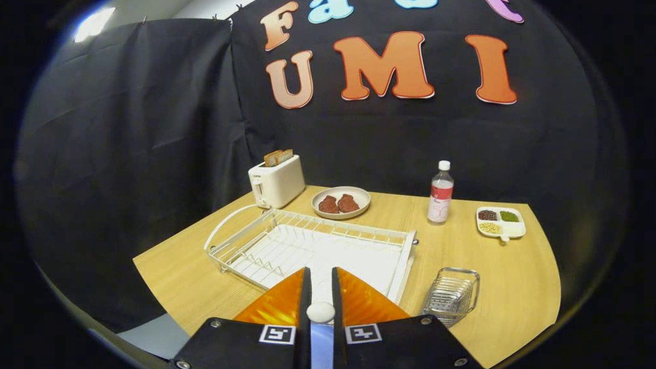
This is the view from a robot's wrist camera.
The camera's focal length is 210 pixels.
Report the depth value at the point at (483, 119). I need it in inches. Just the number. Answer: 19.7
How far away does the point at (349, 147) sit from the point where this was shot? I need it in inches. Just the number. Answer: 31.9
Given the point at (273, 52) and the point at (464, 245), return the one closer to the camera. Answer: point at (464, 245)
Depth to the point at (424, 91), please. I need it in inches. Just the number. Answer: 22.4
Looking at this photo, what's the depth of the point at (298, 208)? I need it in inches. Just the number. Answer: 27.1
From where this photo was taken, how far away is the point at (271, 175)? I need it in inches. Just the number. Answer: 24.9
